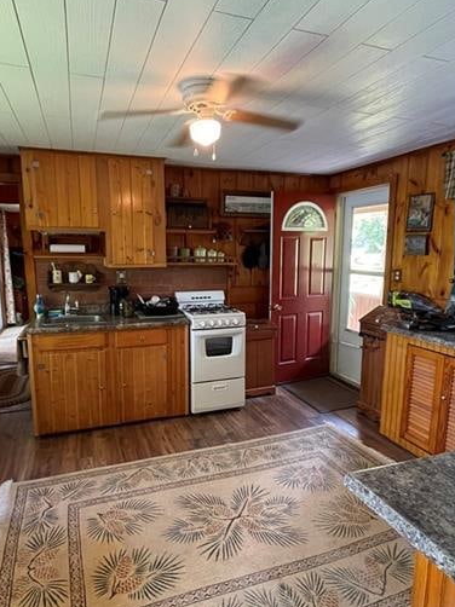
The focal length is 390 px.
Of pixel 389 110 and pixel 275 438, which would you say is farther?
pixel 275 438

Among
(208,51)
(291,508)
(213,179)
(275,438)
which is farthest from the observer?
(213,179)

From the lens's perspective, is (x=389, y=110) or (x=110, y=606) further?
(x=389, y=110)

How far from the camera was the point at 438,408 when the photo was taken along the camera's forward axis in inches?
112

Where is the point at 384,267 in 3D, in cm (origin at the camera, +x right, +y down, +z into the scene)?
(155, -35, 397)

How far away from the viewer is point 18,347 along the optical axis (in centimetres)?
426

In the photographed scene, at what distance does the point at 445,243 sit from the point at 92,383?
3208 mm

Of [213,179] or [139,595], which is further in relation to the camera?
[213,179]

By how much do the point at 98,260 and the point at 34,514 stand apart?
240cm

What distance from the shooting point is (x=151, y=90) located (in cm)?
211

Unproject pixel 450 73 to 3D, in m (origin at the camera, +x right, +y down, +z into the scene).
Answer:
(1.08, -1.12, 1.98)

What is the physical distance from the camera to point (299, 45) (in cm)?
167

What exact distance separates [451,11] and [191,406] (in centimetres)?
325

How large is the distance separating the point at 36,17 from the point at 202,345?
269 cm

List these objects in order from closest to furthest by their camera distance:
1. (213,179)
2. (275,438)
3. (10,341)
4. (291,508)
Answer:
(291,508) → (275,438) → (213,179) → (10,341)

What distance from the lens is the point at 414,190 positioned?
11.8 feet

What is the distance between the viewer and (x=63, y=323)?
3.35 metres

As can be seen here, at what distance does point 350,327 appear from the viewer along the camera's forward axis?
15.4 feet

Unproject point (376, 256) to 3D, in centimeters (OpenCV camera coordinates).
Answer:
(157, -49, 422)

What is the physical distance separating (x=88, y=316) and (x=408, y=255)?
3051 mm

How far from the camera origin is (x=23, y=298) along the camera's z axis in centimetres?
815

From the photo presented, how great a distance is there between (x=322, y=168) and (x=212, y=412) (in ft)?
9.31

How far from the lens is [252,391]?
4166mm
